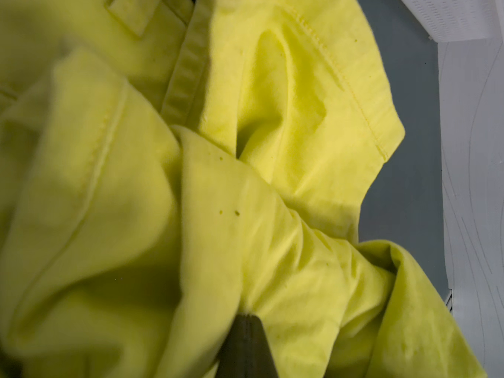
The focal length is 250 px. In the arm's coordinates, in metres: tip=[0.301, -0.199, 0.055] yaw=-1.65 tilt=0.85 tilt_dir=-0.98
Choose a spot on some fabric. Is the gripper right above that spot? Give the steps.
Fabric: pixel (262, 272)
Where the gripper would land: (203, 306)
Gap right in the picture ≈ 0.011 m
Gap up in the picture ≈ 0.019 m
Picture right, in the arm's axes = (cos(yaw), sin(yaw)) = (cos(-1.65), sin(-1.65)) = (-0.079, -0.997)
Picture up, in the arm's axes = (-sin(yaw), cos(yaw)) = (0.997, -0.079)
Move = gap right × picture right + gap up × picture up = 0.011 × (-0.079, -0.997) + 0.019 × (0.997, -0.079) = (0.018, -0.012) m
Target = tip + move = (0.301, -0.199) + (0.018, -0.012) = (0.319, -0.211) m
Length of the move = √(0.018² + (-0.012)²) = 0.022 m
Lined up (within 0.02 m)? 0.022 ≥ 0.02, so no
